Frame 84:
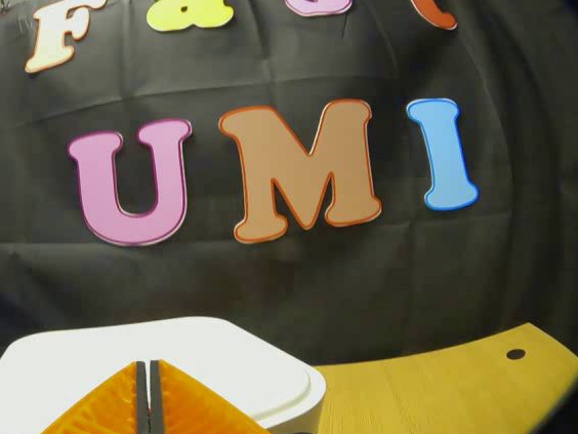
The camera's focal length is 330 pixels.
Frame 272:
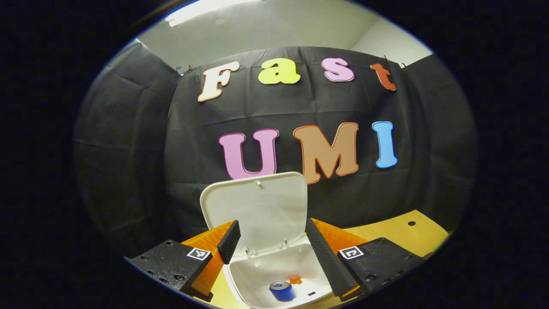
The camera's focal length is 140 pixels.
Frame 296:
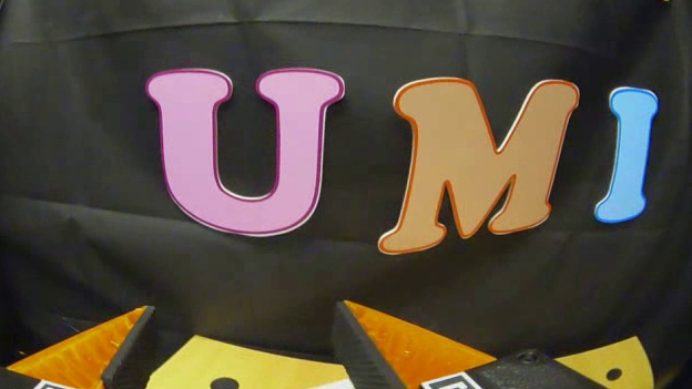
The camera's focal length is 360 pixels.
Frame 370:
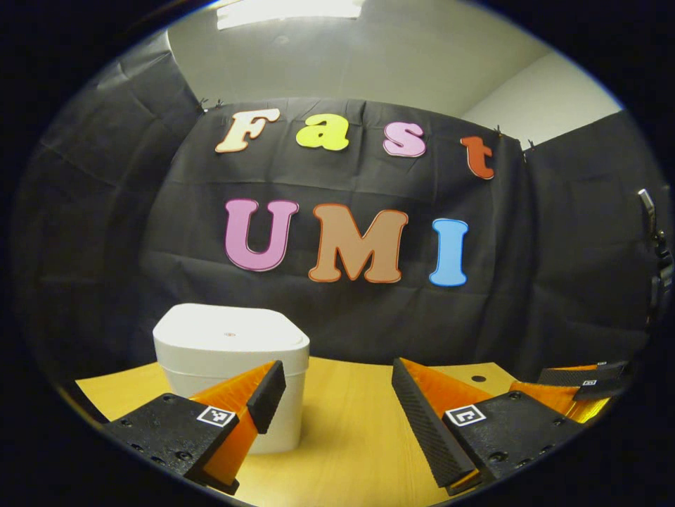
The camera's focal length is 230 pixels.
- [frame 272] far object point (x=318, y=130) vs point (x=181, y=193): Point (x=181, y=193).
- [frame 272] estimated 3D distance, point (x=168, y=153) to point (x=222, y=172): 401 millimetres.
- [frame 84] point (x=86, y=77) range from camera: 598 millimetres.
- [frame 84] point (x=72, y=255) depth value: 608 millimetres.
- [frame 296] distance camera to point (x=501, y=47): 450 millimetres.
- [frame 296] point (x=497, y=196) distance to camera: 530 millimetres.
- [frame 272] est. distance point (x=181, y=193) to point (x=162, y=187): 133 millimetres.
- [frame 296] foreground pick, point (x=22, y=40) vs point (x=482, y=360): Point (x=482, y=360).
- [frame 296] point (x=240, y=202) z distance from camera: 513 millimetres.
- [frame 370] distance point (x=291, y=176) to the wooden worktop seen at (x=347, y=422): 889 millimetres.
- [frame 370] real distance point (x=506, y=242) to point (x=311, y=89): 2111 millimetres.
